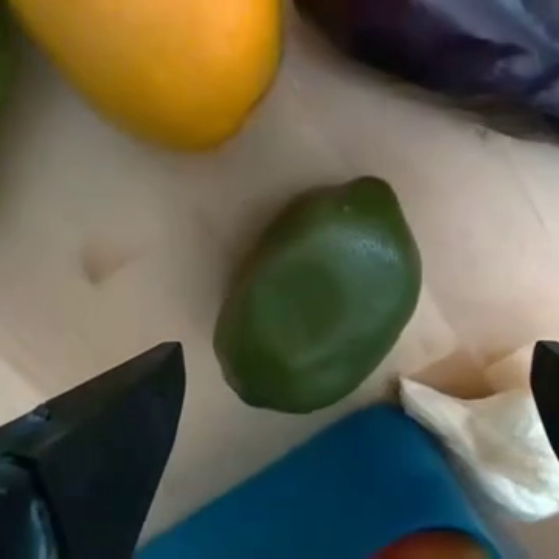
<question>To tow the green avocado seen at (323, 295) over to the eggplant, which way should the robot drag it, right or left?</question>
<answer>right</answer>
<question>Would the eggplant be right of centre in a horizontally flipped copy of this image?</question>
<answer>no</answer>
